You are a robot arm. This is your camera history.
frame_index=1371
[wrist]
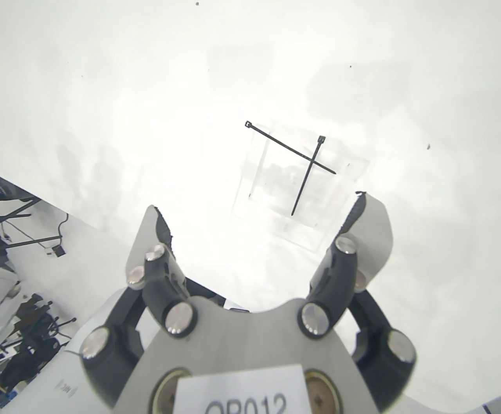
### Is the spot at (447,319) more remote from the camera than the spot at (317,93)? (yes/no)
Yes.

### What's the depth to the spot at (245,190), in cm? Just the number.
21.3

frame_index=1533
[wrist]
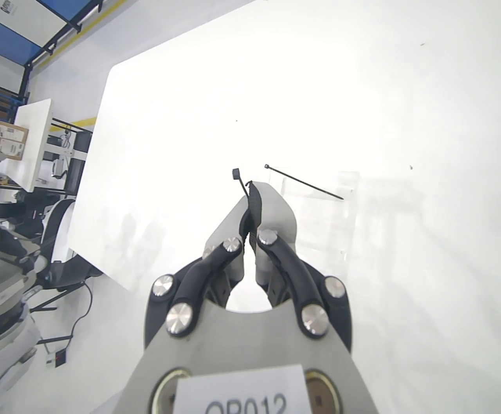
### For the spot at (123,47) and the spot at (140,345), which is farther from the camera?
spot at (123,47)

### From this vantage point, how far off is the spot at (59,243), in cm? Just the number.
129.2

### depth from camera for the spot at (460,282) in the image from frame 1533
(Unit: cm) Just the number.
15.8

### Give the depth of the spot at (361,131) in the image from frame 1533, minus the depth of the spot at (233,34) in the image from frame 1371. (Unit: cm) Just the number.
4.8

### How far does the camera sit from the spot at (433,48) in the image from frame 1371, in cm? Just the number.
12.4

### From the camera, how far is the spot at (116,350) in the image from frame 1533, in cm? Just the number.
147.7

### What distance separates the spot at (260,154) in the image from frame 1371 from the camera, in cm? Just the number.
19.3

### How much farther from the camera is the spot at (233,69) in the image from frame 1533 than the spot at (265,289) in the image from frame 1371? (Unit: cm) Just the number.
5.6

